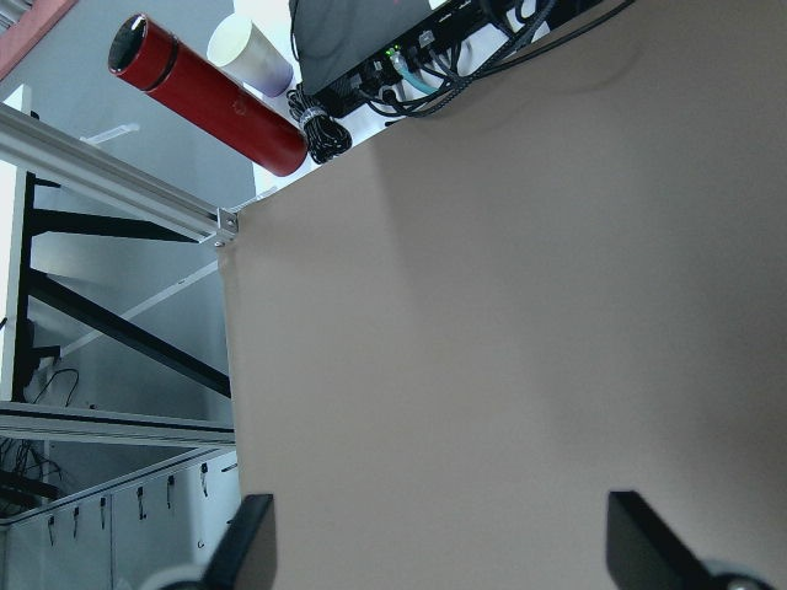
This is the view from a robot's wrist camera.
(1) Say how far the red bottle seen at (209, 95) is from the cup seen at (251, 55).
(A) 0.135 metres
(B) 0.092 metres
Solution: A
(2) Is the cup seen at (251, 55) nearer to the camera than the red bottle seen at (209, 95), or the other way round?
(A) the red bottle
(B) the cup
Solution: A
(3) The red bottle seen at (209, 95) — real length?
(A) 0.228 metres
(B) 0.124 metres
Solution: A
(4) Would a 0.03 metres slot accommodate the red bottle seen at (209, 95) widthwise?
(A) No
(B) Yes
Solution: A
